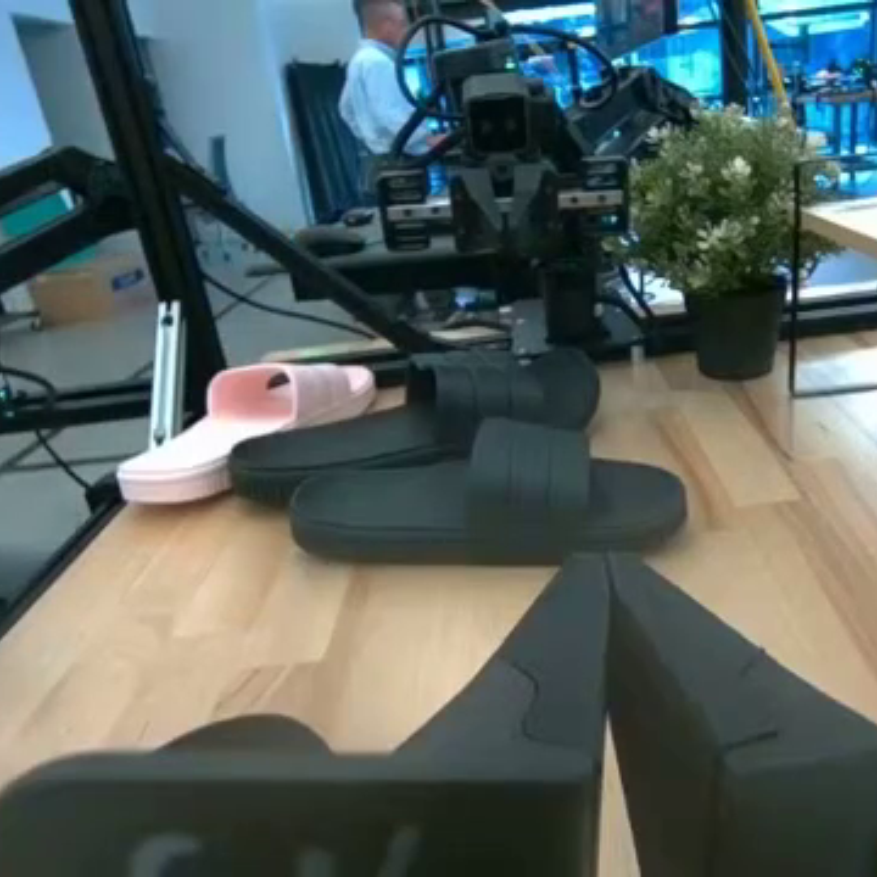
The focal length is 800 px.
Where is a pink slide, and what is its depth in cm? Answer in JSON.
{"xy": [269, 398], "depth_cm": 64.5}
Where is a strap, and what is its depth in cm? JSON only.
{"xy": [529, 464], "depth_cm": 44.3}
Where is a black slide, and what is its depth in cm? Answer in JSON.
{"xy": [471, 386], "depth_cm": 55.6}
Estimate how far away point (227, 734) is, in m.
0.31
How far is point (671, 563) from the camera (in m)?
0.44
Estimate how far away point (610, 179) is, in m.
0.59
